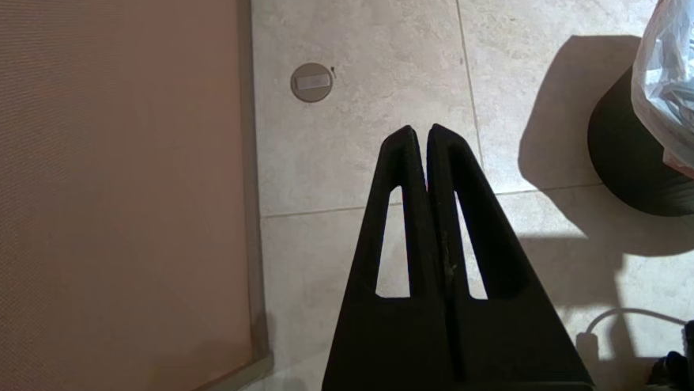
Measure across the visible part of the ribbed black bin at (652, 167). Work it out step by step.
Actual span ≈ 17.9 cm
Edge pixels: (597, 103), (692, 213)
Span in pixels = √((692 - 597)² + (213 - 103)²) = 145 px
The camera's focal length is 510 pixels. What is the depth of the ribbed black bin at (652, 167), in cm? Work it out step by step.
Depth = focal length × actual span / span in pixels = 510 × 17.9 / 145 = 63.0 cm
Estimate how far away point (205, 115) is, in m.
0.527
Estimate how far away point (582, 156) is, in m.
0.695
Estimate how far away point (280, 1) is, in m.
0.759
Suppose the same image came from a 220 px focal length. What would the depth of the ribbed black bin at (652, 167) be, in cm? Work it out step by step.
Depth = focal length × actual span / span in pixels = 220 × 17.9 / 145 = 27.2 cm
